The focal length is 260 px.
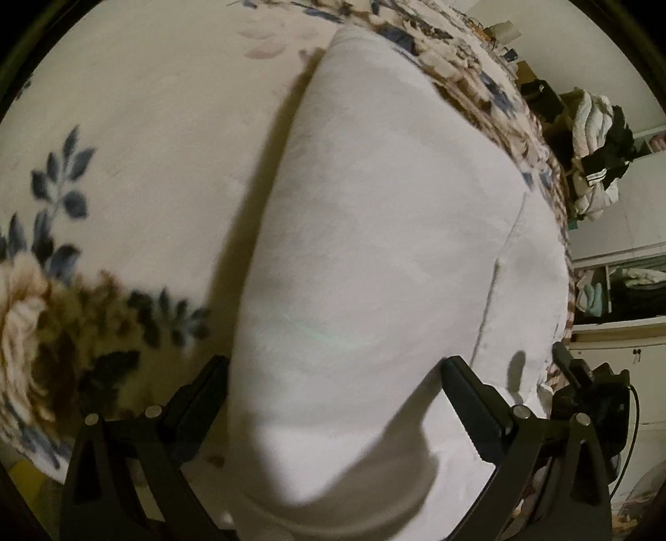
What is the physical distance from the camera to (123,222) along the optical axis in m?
0.067

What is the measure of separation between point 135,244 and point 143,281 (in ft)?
0.046

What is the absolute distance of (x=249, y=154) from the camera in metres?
0.083

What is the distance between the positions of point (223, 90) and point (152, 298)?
83 mm

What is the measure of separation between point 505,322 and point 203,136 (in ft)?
0.559

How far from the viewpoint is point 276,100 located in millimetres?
83

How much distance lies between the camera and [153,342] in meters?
0.075

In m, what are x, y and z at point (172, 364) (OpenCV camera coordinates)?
(-0.061, 0.031, 0.078)

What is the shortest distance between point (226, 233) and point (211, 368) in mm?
47

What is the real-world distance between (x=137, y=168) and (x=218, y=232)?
1.68 inches

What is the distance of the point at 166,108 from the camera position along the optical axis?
63 millimetres

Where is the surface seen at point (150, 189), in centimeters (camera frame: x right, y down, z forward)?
(-6.6, -3.3, 6.9)

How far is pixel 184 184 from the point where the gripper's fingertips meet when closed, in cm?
10.4

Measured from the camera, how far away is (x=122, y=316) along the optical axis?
69mm

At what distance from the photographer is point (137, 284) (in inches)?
2.82

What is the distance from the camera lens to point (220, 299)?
8.5 centimetres

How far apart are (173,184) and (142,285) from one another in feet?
0.123

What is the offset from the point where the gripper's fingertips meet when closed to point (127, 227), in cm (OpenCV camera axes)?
(-7.5, -5.4, -6.3)

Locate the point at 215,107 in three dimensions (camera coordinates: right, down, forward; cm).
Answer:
(-4.6, -6.6, 7.2)

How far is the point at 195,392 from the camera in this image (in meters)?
0.068
